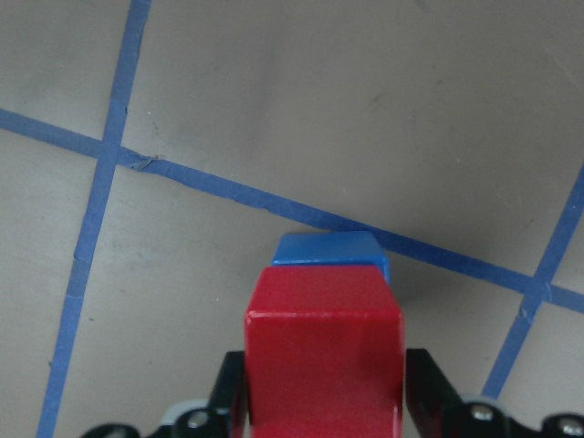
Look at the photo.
Question: you're the gripper. is the red block less than 0.64 inches from your fingertips? Yes or no?
Answer: No

